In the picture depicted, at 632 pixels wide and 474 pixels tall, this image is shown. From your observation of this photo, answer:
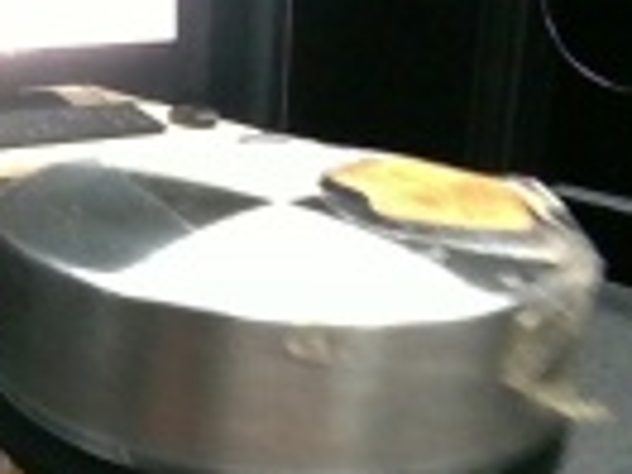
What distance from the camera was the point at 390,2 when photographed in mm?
1479

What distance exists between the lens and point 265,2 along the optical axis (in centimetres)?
245.4

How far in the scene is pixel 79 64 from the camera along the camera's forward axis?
2230 millimetres

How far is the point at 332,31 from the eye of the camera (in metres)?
1.474

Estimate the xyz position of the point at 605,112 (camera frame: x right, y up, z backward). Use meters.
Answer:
(0.373, 0.164, -1.500)

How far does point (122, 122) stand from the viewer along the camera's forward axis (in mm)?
1813

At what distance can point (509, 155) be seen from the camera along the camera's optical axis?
1.517 meters

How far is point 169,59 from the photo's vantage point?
2.365m

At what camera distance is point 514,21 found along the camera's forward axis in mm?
1467

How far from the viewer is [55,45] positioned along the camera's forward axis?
2.016 metres
